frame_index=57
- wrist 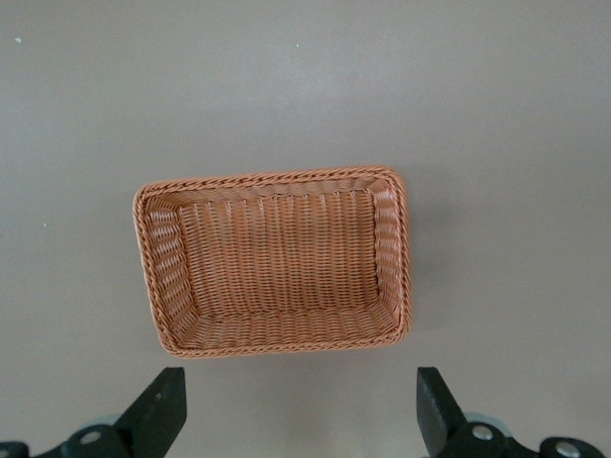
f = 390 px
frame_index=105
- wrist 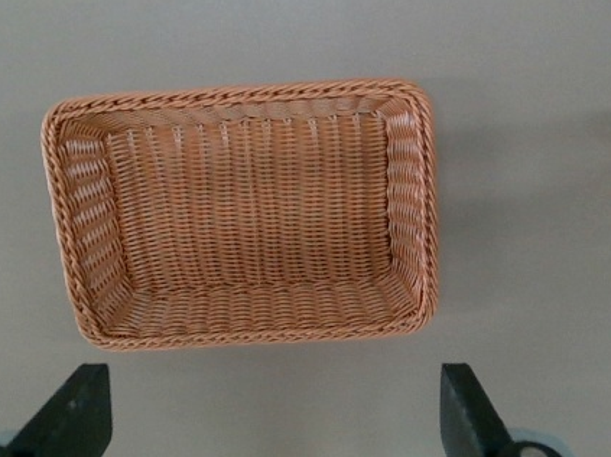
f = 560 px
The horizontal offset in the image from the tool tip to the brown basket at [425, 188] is eleven centimetres to the right.
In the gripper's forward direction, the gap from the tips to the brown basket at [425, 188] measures thirty-four centimetres.
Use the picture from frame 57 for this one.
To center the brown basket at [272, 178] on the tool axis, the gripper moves six centimetres to the left and nine centimetres up.
